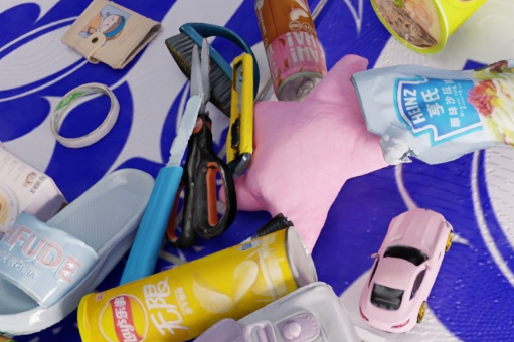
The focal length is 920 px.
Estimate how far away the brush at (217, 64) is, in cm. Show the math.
Edge pixels: (189, 23), (256, 94)
True size parallel to the image plane ≈ 10.8 cm
Size in the image = sqrt((256 - 189)^2 + (94 - 23)^2) = 98 px
Distance = focal length * true size / size in the image = 920 * 10.8 / 98 = 101.4 cm
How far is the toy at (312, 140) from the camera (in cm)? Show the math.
Edge pixels: (353, 54), (312, 250)
True size parallel to the image plane ≈ 19.0 cm
Size in the image = sqrt((353 - 312)^2 + (250 - 54)^2) = 200 px
Distance = focal length * true size / size in the image = 920 * 19.0 / 200 = 87.4 cm
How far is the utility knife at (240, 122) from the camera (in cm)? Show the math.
Edge pixels: (242, 53), (238, 176)
True size parallel to the image plane ≈ 12.1 cm
Size in the image = sqrt((242 - 238)^2 + (176 - 53)^2) = 123 px
Distance = focal length * true size / size in the image = 920 * 12.1 / 123 = 90.5 cm
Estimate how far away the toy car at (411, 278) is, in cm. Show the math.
Edge pixels: (428, 209), (381, 331)
True size parallel to the image plane ≈ 11.3 cm
Size in the image = sqrt((428 - 381)^2 + (331 - 209)^2) = 131 px
Distance = focal length * true size / size in the image = 920 * 11.3 / 131 = 79.4 cm
